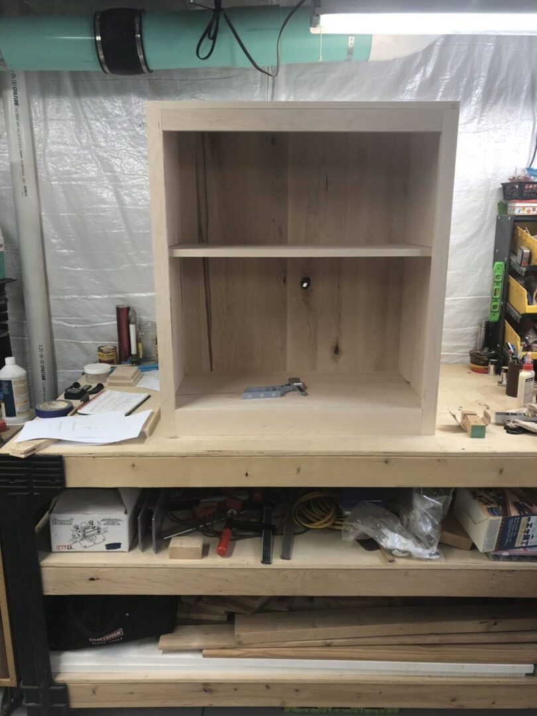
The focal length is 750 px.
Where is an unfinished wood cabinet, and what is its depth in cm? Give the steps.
Location: (299, 265)
Edge pixels: (294, 434), (307, 105)
Apparent span = sqrt((307 - 294)**2 + (434 - 105)**2) = 329 px
Physical span ~ 89.7 cm
Distance from the camera = focal length * physical span / apparent span = 750 * 89.7 / 329 = 204.5 cm
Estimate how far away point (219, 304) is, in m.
2.13
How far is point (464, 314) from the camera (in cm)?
244.2
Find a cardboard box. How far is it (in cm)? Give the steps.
Location: (93, 520)
Edge pixels: (50, 529), (134, 511)
Apparent span = sqrt((134 - 50)**2 + (529 - 511)**2) = 86 px
Physical span ~ 21.7 cm
Distance from the camera = focal length * physical span / apparent span = 750 * 21.7 / 86 = 189.2 cm
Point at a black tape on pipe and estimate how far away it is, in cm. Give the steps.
Location: (120, 42)
Edge pixels: (112, 9), (128, 73)
Apparent span = sqrt((128 - 112)**2 + (73 - 9)**2) = 66 px
Physical span ~ 18.0 cm
Distance from the camera = focal length * physical span / apparent span = 750 * 18.0 / 66 = 204.5 cm
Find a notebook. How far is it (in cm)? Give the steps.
Location: (113, 402)
Edge pixels: (79, 409), (148, 396)
Apparent span = sqrt((148 - 79)**2 + (409 - 396)**2) = 70 px
Physical span ~ 19.5 cm
Distance from the camera = focal length * physical span / apparent span = 750 * 19.5 / 70 = 208.9 cm
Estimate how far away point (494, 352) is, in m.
2.38
